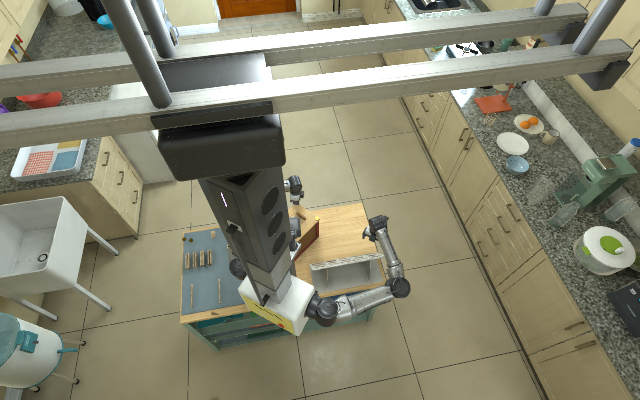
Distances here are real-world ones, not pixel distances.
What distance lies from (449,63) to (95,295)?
128.42 inches

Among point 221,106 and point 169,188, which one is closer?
point 221,106

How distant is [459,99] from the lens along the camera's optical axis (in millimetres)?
2914

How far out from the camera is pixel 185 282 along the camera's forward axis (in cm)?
210.8

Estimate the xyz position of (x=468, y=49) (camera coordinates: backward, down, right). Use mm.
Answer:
(-3150, -1350, 1332)

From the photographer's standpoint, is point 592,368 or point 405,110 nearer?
point 592,368

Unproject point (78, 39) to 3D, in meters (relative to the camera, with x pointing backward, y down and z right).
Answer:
(-3.381, -1.546, -2.326)

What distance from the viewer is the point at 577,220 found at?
7.417 ft

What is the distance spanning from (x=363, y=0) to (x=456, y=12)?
1.791 m

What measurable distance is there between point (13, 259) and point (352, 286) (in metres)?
2.394

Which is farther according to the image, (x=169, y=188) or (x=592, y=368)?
(x=169, y=188)

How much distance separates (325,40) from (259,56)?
5.22 inches

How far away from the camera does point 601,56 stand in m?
0.657

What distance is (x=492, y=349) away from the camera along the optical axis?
266.9cm

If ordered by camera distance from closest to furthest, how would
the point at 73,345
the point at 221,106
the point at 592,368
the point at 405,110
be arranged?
1. the point at 221,106
2. the point at 592,368
3. the point at 73,345
4. the point at 405,110

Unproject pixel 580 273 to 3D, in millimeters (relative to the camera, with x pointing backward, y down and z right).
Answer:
(-2059, 431, 1528)

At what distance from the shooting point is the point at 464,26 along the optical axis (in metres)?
0.709

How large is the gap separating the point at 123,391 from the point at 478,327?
2.691m

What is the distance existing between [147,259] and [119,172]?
0.786 meters

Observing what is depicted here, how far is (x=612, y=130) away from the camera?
2.490 meters

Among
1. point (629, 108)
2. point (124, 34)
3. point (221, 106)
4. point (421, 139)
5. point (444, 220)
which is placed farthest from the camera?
point (421, 139)

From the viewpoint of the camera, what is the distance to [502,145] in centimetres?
261.7

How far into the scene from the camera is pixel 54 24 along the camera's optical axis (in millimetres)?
3530
